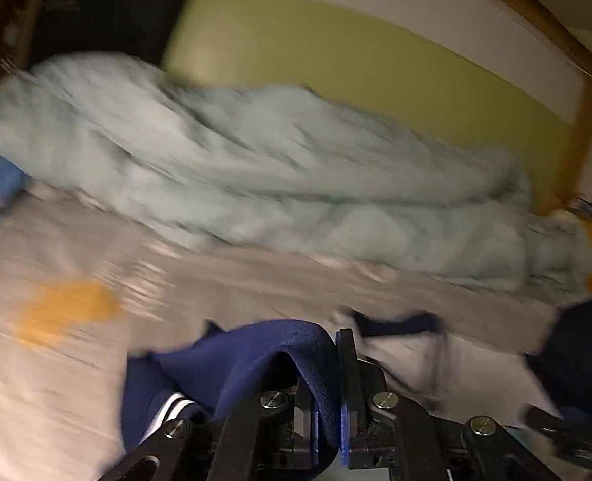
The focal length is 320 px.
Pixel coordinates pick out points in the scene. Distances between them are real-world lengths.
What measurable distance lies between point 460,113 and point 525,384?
0.812 meters

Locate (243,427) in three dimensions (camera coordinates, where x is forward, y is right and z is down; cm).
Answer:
(6.3, -1.3, 4.3)

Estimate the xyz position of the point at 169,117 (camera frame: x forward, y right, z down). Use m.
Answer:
(0.442, -0.201, -0.193)

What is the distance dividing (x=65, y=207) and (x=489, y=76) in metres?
1.186

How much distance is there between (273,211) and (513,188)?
756mm

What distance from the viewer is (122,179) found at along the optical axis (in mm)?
482

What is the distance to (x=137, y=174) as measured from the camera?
0.482 metres

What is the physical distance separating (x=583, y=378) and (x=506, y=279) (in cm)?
31.8

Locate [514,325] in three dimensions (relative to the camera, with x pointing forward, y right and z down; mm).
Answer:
(469, 403, 155)

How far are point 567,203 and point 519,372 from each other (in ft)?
3.437

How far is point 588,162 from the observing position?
86.2 centimetres

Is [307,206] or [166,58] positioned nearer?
[307,206]

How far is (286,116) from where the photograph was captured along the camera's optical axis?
515mm

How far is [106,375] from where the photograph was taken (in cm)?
23.6

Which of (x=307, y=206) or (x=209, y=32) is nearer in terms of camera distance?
(x=307, y=206)

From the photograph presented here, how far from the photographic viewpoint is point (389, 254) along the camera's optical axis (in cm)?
52.7

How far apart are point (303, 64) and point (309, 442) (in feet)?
2.848

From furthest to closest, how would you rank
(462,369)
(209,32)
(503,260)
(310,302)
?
(209,32), (503,260), (310,302), (462,369)

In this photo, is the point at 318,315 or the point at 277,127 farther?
the point at 277,127

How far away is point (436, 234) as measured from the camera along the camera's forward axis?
0.539m

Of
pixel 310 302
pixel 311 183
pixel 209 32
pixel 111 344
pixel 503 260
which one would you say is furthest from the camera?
pixel 209 32

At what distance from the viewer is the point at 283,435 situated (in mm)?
67

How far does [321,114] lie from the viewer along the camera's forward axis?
52.3 cm
